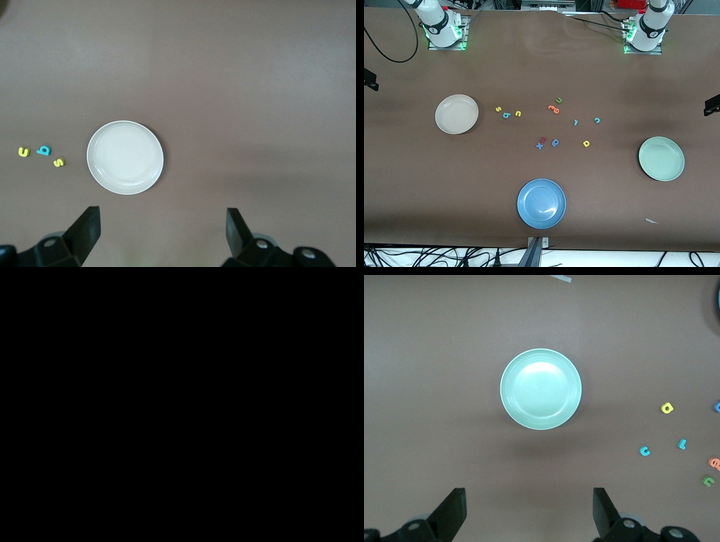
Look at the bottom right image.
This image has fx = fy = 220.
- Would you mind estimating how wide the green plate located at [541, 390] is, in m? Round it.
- roughly 0.20 m
